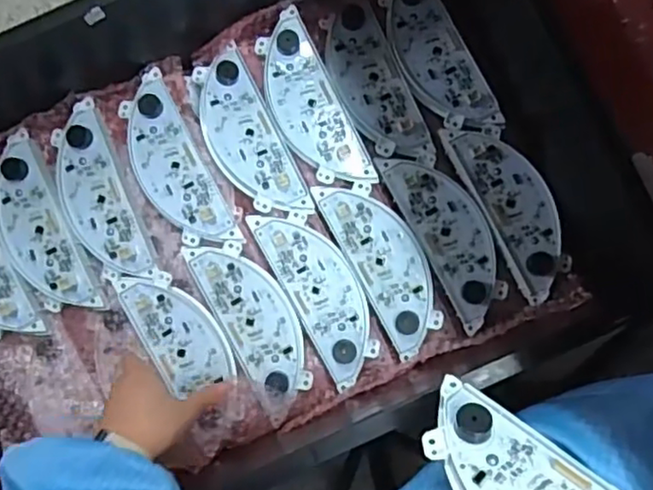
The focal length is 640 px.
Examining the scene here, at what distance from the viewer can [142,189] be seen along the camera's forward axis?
0.610m

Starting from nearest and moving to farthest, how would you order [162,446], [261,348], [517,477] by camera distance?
[517,477], [162,446], [261,348]

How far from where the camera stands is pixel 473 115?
0.603 m

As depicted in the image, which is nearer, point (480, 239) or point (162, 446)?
point (162, 446)

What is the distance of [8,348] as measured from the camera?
2.045 ft

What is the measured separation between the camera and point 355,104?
608mm

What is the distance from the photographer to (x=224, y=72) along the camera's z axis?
616 millimetres

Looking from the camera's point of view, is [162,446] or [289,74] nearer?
[162,446]

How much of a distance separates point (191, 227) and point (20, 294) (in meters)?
0.173

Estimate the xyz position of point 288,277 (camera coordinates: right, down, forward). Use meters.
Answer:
(-0.036, 0.031, 0.595)

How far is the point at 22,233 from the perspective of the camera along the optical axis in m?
0.608

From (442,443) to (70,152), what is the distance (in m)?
0.443

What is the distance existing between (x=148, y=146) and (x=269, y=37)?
0.156 meters

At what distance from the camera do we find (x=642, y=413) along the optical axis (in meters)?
0.376

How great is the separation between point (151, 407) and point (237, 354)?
0.412ft

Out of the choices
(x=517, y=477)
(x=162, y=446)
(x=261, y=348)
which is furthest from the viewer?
(x=261, y=348)

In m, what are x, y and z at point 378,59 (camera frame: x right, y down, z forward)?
(0.050, -0.179, 0.615)

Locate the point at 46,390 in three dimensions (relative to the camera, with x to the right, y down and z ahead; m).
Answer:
(-0.263, 0.137, 0.604)

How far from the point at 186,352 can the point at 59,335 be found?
13.3 cm

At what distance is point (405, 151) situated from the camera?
60.4 centimetres

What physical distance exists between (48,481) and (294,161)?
341 mm

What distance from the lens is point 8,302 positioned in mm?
602
